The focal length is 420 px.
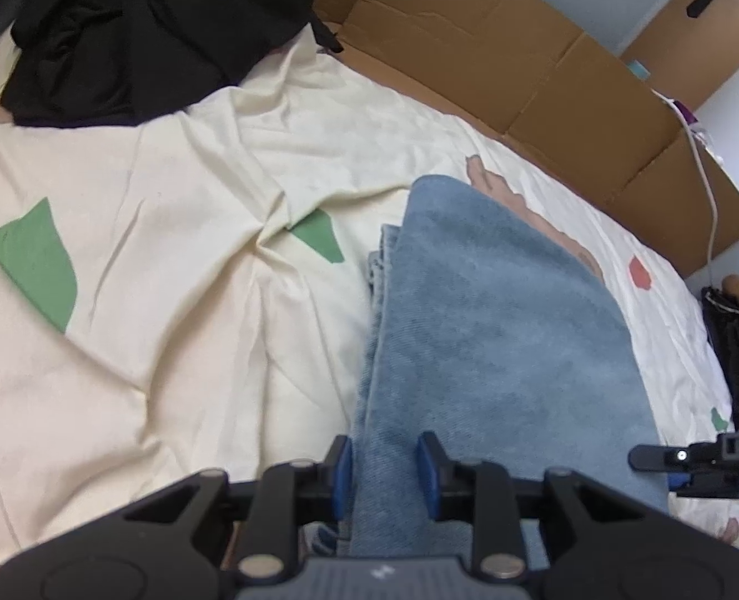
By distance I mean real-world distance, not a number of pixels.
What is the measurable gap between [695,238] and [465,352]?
2.104 feet

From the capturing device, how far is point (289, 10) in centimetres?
30.4

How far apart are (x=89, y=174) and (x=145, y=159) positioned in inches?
1.50

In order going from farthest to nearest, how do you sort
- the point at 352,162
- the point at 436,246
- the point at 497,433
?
1. the point at 352,162
2. the point at 436,246
3. the point at 497,433

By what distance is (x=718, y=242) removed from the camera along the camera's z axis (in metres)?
0.526

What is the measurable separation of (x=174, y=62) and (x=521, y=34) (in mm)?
465

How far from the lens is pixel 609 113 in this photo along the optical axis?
19.46 inches

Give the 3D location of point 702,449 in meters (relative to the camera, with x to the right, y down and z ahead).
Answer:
(0.218, 0.090, 0.192)

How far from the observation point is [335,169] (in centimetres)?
30.3

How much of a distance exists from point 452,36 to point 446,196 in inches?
17.16

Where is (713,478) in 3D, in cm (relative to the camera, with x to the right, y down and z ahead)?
(25.8, 12.4, 20.6)

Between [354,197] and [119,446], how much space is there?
221mm

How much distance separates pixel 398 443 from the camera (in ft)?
0.492

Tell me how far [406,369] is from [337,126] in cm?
26.0

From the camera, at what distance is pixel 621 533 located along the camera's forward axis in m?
0.056

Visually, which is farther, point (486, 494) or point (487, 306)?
point (487, 306)

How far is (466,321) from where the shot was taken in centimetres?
19.3

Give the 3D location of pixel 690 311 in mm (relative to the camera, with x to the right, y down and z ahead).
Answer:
(532, 2, 536)

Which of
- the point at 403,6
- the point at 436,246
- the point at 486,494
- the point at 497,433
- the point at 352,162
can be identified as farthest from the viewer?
the point at 403,6

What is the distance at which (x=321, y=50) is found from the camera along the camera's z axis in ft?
1.491

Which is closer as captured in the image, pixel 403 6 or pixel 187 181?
pixel 187 181

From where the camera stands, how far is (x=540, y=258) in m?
0.247

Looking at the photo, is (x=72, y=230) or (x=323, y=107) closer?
(x=72, y=230)
